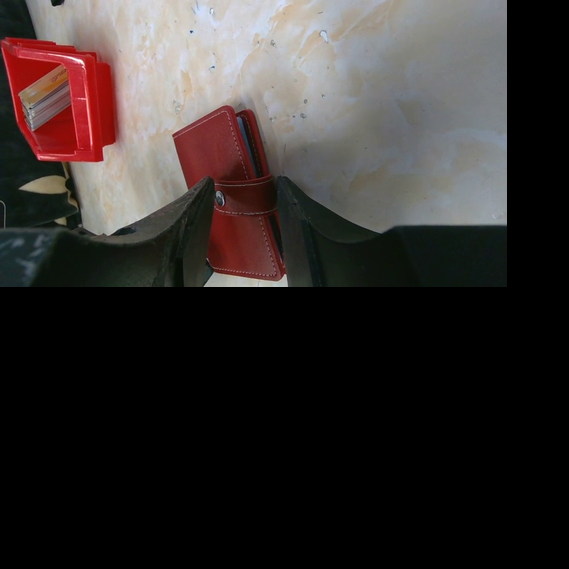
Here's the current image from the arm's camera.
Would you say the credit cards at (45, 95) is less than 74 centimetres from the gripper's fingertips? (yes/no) yes
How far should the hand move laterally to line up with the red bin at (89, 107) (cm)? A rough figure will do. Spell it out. seventeen centimetres to the left
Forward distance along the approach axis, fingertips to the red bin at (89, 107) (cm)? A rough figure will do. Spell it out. thirteen centimetres
